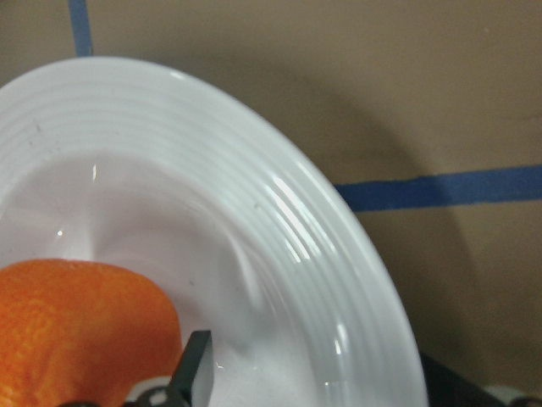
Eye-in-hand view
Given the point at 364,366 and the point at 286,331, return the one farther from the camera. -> The point at 286,331
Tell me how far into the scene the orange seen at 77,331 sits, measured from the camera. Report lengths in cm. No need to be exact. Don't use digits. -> Twelve centimetres
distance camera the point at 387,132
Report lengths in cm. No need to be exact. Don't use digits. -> Twelve centimetres
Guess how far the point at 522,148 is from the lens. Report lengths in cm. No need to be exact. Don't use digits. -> Eleven centimetres
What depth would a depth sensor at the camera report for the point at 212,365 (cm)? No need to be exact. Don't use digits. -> Fifteen centimetres
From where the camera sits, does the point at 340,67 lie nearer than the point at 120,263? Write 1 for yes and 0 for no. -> 1
